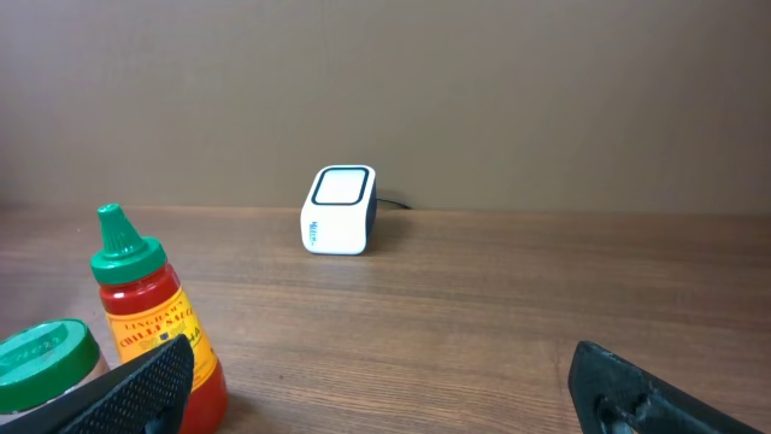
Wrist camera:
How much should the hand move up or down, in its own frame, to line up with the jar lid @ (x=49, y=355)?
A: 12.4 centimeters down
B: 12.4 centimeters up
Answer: A
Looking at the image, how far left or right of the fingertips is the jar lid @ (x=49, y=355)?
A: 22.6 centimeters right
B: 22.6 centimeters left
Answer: B
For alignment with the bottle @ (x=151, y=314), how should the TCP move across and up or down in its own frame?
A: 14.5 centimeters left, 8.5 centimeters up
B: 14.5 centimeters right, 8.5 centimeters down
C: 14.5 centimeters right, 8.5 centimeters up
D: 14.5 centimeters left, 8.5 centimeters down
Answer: D
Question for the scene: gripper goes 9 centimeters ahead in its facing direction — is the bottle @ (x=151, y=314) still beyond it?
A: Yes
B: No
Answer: A
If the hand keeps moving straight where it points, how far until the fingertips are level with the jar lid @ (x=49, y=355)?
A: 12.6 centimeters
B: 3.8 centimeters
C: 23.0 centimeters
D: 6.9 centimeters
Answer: A
